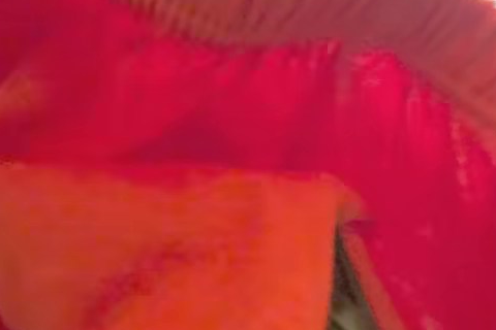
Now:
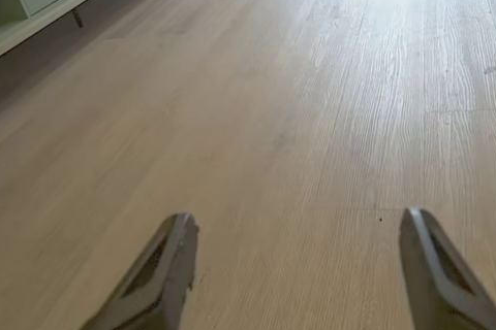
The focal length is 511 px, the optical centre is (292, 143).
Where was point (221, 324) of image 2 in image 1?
out of view
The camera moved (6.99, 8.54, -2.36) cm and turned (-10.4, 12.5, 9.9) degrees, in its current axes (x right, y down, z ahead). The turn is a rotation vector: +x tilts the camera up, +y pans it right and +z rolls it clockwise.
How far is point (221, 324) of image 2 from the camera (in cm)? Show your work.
Same point in image 1: out of view, so can't triangulate
Depth by eye ≈ 69.7 cm
